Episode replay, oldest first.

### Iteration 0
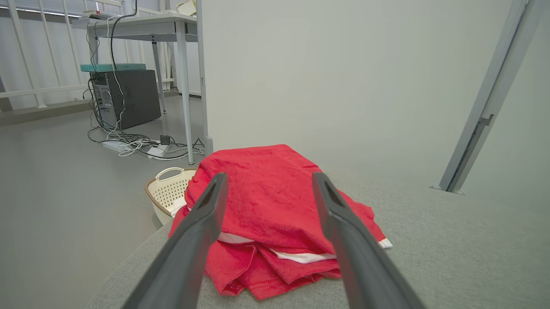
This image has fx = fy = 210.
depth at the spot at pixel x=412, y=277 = 22.8 centimetres

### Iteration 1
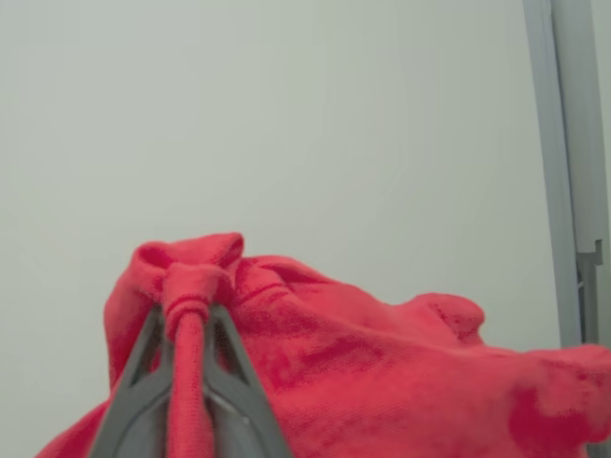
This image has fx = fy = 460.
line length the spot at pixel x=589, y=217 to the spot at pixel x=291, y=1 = 45.7 centimetres
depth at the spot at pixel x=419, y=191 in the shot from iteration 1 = 63.5 centimetres
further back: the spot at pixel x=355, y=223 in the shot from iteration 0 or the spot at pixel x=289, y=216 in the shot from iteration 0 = the spot at pixel x=289, y=216 in the shot from iteration 0
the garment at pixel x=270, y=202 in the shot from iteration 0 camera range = 25.3 centimetres
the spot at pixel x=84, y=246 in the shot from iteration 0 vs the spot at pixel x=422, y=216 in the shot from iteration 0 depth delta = 38.3 centimetres
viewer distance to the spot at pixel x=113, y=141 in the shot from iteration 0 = 147.1 centimetres
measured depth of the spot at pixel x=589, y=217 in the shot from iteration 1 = 66.1 centimetres
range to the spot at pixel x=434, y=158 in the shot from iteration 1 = 63.0 centimetres
